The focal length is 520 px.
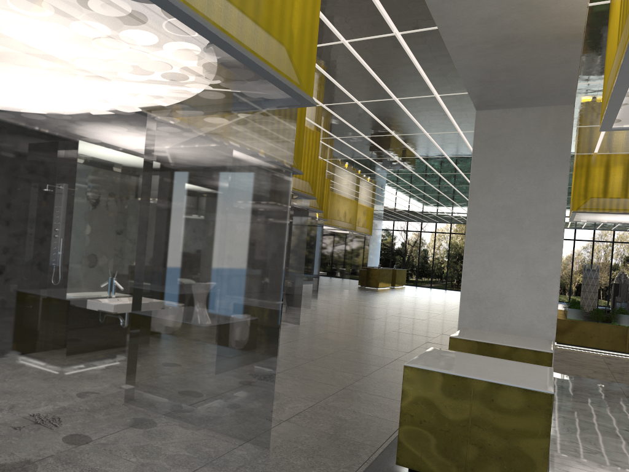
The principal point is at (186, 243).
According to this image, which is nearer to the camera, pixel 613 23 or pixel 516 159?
pixel 613 23

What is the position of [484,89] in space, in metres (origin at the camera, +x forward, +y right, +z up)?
(9.27, 5.26, 2.73)

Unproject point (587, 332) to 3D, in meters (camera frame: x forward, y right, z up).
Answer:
(15.91, 12.14, -2.67)

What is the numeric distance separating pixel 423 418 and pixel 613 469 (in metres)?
2.85

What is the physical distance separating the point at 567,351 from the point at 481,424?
13133 millimetres

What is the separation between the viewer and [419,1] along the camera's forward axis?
742 centimetres

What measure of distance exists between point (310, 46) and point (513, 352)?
522 cm

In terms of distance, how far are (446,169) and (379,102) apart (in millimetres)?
9758

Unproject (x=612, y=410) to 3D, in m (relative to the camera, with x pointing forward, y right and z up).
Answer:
(8.89, 7.20, -2.82)

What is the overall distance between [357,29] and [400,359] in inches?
283

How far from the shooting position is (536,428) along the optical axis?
478cm

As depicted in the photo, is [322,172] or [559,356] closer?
[559,356]

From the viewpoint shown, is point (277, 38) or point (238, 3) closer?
point (238, 3)

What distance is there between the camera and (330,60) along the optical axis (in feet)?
32.7

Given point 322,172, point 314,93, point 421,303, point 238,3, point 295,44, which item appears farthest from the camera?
point 421,303

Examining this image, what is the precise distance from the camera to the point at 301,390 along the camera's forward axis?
845cm

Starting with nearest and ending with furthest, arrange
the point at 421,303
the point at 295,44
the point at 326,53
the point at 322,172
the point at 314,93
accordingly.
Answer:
the point at 295,44 → the point at 326,53 → the point at 314,93 → the point at 322,172 → the point at 421,303

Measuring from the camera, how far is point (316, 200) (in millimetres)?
20275

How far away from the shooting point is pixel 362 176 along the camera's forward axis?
2394 centimetres

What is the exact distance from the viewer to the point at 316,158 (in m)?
15.8

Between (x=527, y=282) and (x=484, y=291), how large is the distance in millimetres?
742

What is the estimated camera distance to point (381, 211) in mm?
40283

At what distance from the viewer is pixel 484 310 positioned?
10.3 metres
